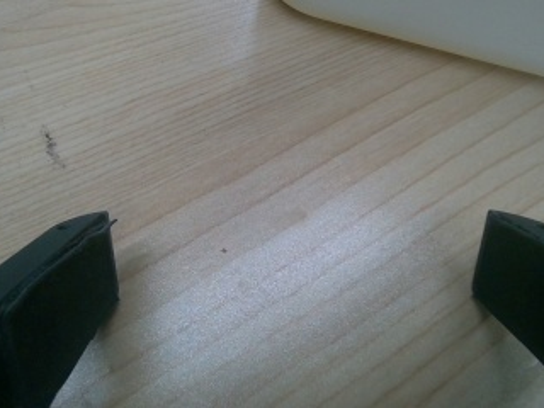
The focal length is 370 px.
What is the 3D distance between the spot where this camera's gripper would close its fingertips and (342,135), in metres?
0.036

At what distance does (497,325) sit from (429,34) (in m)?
0.106

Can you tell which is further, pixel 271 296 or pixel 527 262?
pixel 271 296

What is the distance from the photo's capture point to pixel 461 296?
0.327 ft

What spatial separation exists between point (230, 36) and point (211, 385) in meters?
0.119

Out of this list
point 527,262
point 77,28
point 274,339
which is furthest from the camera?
point 77,28

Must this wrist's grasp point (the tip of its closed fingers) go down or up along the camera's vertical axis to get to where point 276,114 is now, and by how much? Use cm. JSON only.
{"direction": "up", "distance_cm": 3.7}

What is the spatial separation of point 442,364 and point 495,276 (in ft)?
0.098

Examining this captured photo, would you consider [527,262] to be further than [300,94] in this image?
No

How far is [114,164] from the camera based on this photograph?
0.113 metres

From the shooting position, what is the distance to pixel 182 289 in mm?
98

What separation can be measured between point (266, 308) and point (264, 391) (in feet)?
0.064

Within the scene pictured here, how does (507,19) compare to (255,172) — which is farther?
(507,19)

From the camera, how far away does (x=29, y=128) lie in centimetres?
11.8

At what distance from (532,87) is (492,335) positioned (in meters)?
0.090

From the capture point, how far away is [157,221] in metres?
0.106

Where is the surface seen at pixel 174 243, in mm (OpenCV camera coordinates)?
(-28, 11, 103)

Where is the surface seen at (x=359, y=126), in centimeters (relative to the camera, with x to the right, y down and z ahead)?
(2.9, -2.5, 12.2)

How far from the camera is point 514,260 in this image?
72 millimetres

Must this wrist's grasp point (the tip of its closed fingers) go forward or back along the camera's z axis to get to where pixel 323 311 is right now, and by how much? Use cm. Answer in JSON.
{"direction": "back", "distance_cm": 1.7}

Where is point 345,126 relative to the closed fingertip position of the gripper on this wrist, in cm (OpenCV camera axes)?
(2.0, -3.3, 0.8)

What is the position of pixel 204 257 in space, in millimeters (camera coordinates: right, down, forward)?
(-19, 15, 102)

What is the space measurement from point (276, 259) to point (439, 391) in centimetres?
5.1

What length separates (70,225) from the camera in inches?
2.97

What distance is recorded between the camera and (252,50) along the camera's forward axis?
13.6 cm

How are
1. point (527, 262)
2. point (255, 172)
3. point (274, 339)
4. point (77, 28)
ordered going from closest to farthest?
point (527, 262) → point (274, 339) → point (255, 172) → point (77, 28)

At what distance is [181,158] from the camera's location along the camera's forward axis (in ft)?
0.377
